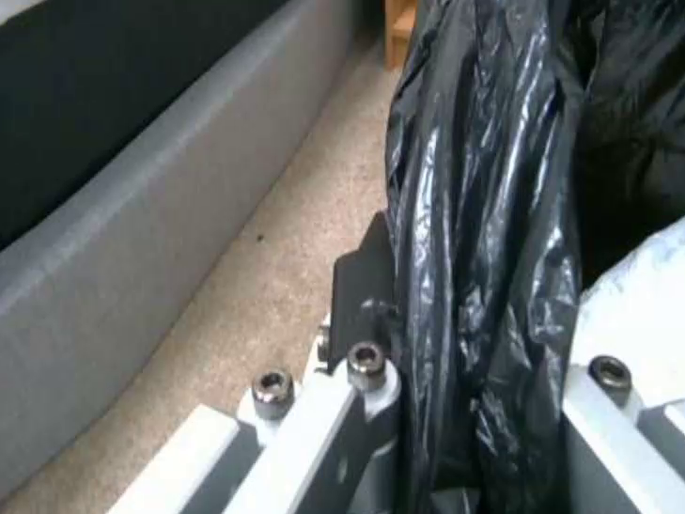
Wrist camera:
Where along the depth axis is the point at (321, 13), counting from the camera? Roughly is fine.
740 mm.
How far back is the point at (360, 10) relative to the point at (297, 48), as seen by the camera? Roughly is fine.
204 mm.
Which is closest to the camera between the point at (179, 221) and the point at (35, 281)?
The point at (35, 281).
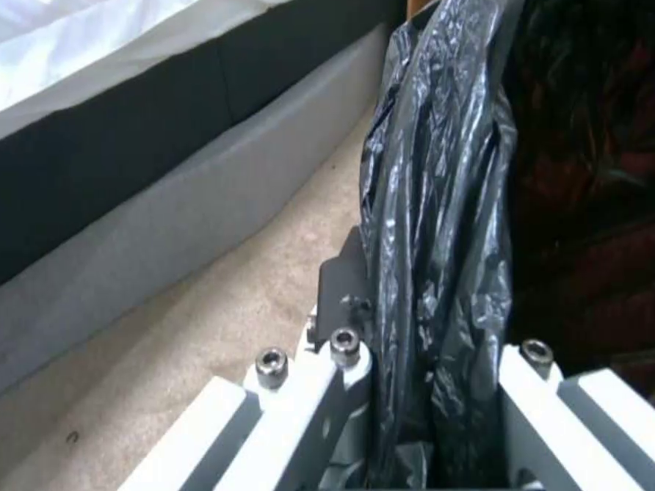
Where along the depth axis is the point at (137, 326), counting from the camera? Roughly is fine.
612 mm.
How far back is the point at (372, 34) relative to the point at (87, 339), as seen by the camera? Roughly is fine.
438 mm.
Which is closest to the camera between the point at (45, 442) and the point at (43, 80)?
The point at (43, 80).
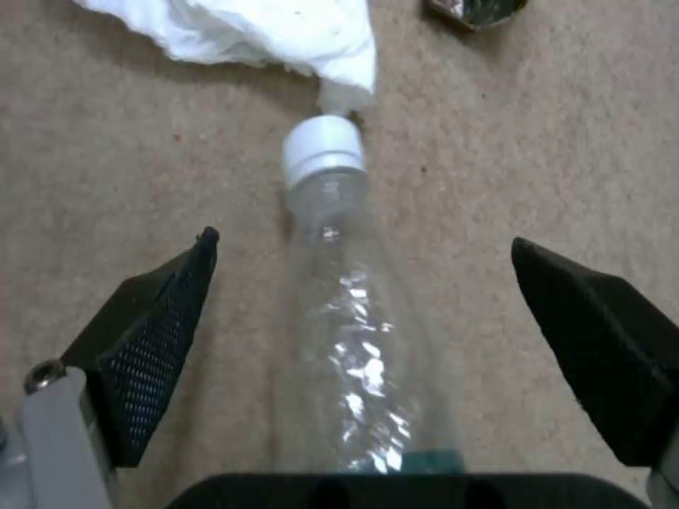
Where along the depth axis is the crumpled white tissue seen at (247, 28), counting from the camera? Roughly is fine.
149 mm.
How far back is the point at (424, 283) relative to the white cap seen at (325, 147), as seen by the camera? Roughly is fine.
40 mm.
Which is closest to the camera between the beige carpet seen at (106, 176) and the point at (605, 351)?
The point at (605, 351).
